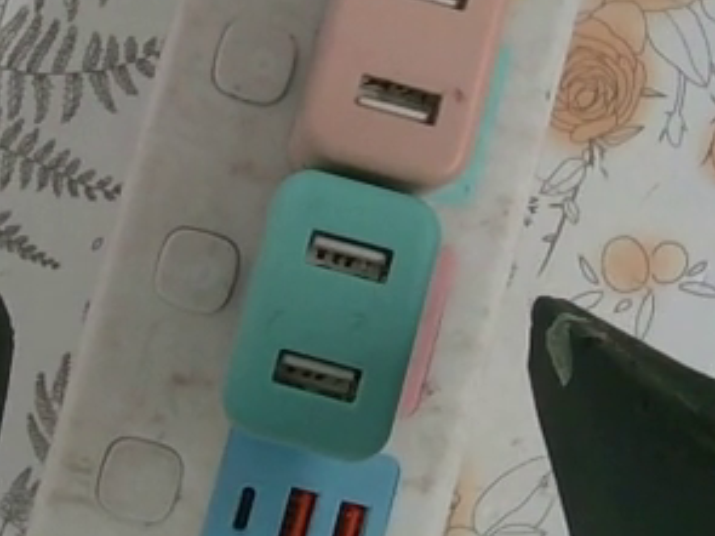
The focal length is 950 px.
**Question:** Figure out the length of the teal plug at <350, 248>.
a) 9.9 cm
b) 2.5 cm
c) 4.0 cm
d) 6.3 cm
**Answer:** c) 4.0 cm

**Question:** Is the teal plug at <350, 248> more than 3.6 cm wide, edge to edge?
a) Yes
b) No
**Answer:** b) No

**Question:** What's the range from the camera to the blue outlet at <296, 522>?
a) 5.7 cm
b) 32.6 cm
c) 10.2 cm
d) 18.2 cm
**Answer:** d) 18.2 cm

**Question:** depth of the teal plug at <350, 248>
a) 8.5 cm
b) 14.2 cm
**Answer:** b) 14.2 cm

